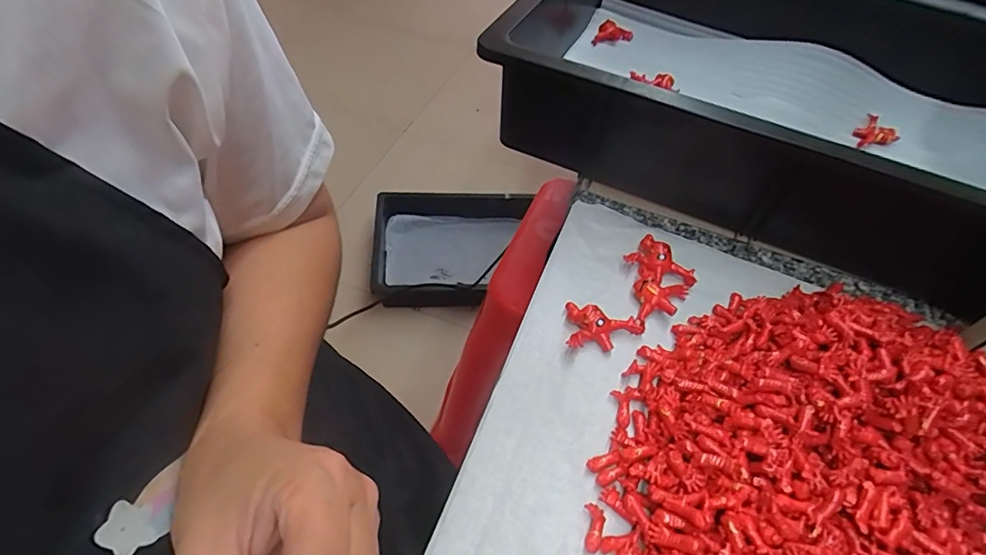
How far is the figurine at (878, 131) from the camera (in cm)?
45.7
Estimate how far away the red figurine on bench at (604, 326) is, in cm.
31.3
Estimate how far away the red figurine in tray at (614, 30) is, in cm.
54.3
